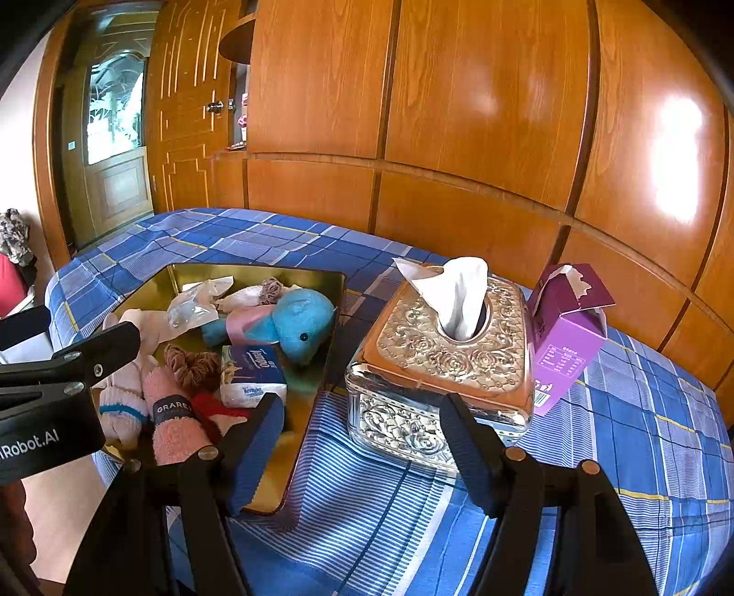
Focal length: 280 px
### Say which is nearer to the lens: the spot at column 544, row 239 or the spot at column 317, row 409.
The spot at column 317, row 409

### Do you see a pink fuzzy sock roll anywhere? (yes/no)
Yes

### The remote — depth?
I can't see the remote here.

